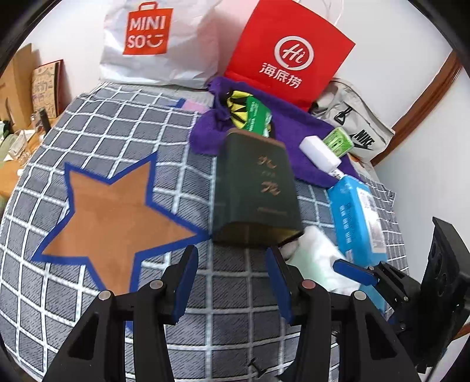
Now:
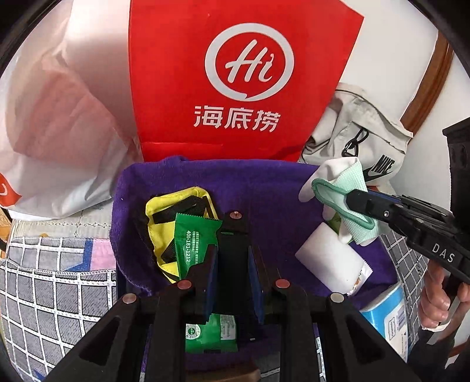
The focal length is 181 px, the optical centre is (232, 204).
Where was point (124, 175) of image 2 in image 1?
[218, 79]
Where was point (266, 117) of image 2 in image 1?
[294, 80]
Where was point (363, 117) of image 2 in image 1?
[351, 100]
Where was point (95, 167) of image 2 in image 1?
[205, 68]
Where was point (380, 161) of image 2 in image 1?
[361, 133]
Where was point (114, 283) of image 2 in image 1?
[198, 115]
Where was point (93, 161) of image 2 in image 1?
[206, 64]
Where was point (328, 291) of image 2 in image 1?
[317, 172]
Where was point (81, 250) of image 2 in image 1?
[176, 101]
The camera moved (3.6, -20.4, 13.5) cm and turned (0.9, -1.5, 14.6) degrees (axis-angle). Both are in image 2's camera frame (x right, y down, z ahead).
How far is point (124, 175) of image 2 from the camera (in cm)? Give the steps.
Match in image 1: (218, 79)
Lens distortion: too large to triangulate
Depth ≈ 17.1 cm
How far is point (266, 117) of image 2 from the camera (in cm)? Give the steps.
Match in image 1: (294, 80)
Lens distortion: too large to triangulate
Depth ≈ 18.5 cm
